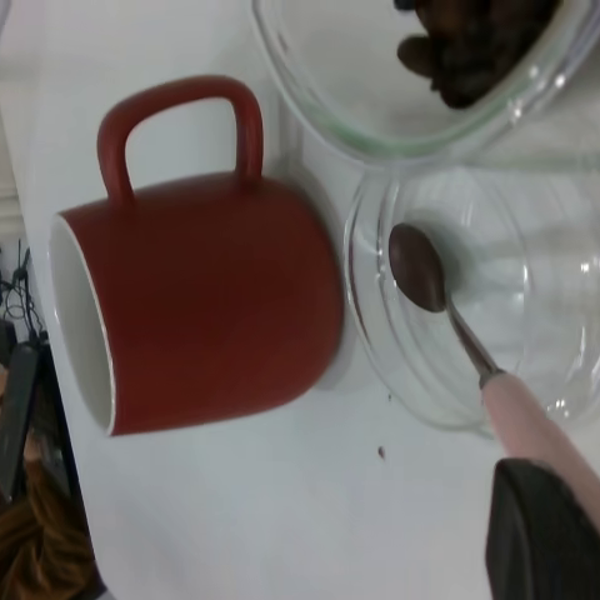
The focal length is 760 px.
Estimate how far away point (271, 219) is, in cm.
26.0
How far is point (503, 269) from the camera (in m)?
0.20
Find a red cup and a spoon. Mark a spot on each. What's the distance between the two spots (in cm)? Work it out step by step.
Red cup: at (199, 286), depth ~ 24.1 cm
Spoon: at (529, 436), depth ~ 13.0 cm
Gap in the image plane ~ 7.3 cm
Depth gap = 24.1 - 13.0 = 11.1 cm
Total distance = sqrt(gap in the image plane**2 + depth gap**2) = sqrt(7.3**2 + 11.1**2) = 13.3 cm
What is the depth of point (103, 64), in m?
0.47
